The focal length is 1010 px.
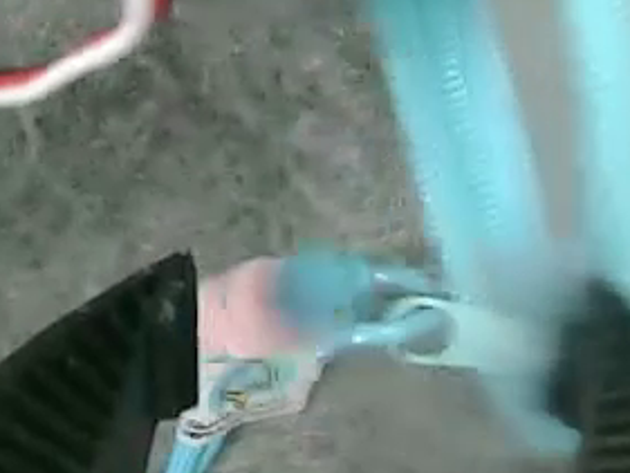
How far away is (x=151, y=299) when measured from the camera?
12.4 cm

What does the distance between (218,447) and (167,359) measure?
10.6cm

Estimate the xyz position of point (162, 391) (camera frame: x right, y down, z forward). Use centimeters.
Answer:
(-1.8, 1.8, 12.3)

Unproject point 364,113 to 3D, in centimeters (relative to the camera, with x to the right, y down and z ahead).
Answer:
(1.1, -2.7, 22.0)

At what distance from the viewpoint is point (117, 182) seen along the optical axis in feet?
0.703

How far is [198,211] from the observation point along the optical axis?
218mm

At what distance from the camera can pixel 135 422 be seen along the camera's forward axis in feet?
0.373

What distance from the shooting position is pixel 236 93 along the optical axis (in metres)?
0.215

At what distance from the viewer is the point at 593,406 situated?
4.17 inches

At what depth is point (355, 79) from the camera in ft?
0.718

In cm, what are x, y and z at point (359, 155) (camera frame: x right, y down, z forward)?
(1.0, -1.8, 22.1)

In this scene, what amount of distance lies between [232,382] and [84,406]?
119 millimetres

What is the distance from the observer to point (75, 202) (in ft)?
0.701

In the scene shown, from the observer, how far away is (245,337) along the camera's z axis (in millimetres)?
222
